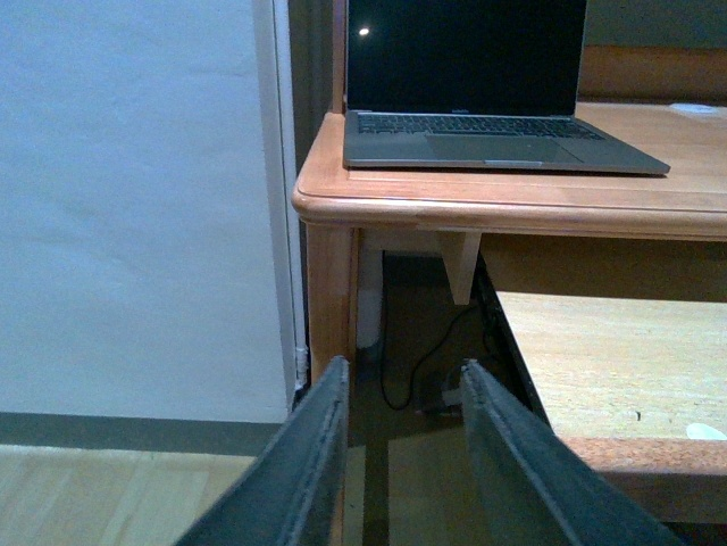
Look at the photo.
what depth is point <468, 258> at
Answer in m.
0.385
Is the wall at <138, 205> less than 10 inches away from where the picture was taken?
no
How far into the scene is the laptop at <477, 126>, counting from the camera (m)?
0.521
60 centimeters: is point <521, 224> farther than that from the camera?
no
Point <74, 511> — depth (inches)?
34.7
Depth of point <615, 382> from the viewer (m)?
0.296
